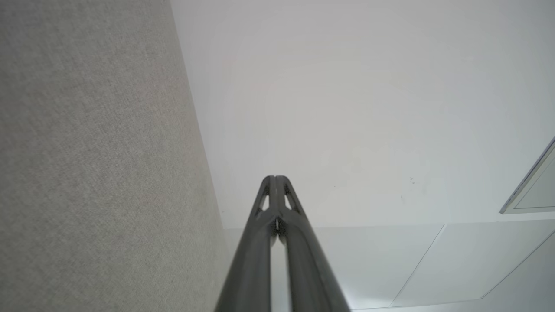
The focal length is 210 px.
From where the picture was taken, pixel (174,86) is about 0.315 m away.
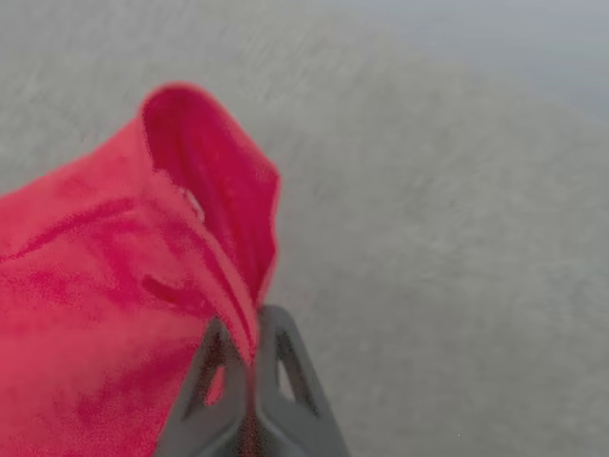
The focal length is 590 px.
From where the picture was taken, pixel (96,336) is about 0.151 m away.
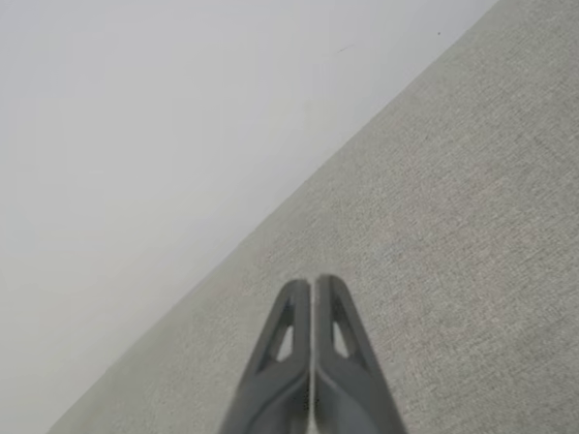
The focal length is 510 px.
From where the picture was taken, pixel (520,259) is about 0.210 m away.
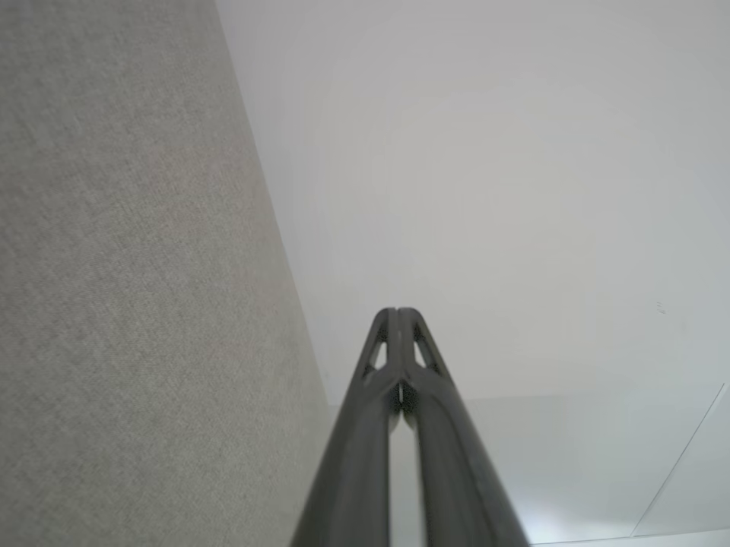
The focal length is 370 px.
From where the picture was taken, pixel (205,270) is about 0.269 m away.
